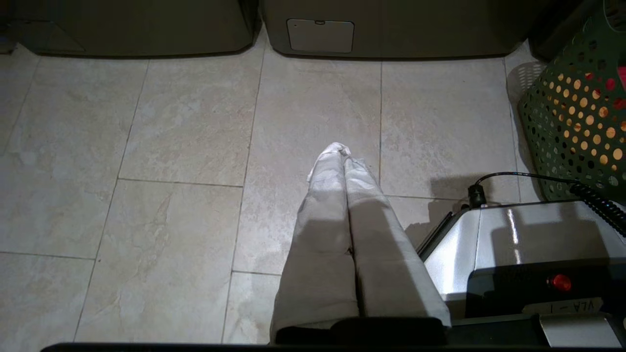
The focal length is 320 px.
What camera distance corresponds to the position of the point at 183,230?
75.0 centimetres

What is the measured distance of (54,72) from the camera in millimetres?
899

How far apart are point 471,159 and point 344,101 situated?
346mm

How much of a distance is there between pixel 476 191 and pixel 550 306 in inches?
7.83

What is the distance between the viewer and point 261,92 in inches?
33.32

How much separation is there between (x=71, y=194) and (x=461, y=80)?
41.04 inches

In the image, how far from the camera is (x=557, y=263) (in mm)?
475

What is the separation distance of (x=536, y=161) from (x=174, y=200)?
2.830ft

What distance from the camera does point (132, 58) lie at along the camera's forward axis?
0.897 m

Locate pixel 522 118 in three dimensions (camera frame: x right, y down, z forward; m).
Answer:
(0.513, -0.145, 0.767)

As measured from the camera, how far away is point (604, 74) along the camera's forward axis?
0.523m

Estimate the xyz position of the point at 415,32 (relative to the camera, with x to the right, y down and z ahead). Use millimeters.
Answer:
(246, -345, 748)

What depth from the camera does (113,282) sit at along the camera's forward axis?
0.721m

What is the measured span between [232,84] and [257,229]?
401mm

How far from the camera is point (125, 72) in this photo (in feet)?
2.904

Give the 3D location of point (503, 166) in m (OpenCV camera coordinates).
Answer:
(0.460, -0.026, 0.756)

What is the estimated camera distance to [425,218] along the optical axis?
0.731 metres

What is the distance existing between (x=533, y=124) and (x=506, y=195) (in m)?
0.172
